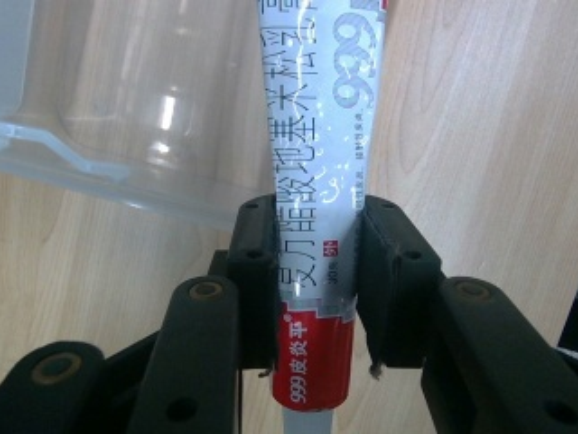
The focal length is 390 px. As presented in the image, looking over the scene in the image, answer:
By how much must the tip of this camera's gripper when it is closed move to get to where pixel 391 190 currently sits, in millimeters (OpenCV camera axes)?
(58, -24, 138)

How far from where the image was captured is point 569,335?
1.142ft

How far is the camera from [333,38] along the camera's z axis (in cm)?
8.1

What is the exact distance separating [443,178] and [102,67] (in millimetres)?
229

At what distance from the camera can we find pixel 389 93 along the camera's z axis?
242mm

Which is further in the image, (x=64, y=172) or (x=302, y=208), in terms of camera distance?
(x=64, y=172)

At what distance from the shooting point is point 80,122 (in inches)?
10.07

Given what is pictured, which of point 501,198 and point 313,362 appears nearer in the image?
point 313,362

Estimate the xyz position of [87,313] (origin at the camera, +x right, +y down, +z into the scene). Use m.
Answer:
(-0.145, 0.070, 0.278)

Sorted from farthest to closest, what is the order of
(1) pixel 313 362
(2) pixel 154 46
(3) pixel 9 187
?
(3) pixel 9 187, (2) pixel 154 46, (1) pixel 313 362

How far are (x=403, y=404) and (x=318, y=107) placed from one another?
255mm

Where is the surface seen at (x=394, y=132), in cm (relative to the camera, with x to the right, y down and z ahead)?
(6.6, -5.2, 24.6)

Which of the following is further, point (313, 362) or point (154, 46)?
point (154, 46)

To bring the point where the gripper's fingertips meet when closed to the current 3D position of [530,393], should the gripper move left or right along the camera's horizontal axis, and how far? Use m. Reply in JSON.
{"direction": "right", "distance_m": 0.024}

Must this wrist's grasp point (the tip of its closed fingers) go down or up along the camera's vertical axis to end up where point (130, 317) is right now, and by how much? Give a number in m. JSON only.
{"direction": "down", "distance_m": 0.064}

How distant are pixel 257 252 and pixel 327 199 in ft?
0.071

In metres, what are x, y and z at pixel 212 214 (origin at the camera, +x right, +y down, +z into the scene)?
(-0.051, -0.002, 0.261)

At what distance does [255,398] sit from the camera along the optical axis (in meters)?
0.279

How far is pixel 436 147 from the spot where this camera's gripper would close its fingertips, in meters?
0.165

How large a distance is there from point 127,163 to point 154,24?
9.0 centimetres

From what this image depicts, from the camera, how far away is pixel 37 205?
0.876 ft

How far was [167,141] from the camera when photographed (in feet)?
0.837

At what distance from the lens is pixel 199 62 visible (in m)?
0.245

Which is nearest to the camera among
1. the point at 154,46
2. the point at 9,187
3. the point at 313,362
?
the point at 313,362

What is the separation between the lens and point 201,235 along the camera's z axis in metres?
0.264

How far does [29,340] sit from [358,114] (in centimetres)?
30.8

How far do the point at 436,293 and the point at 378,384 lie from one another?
8.82 inches
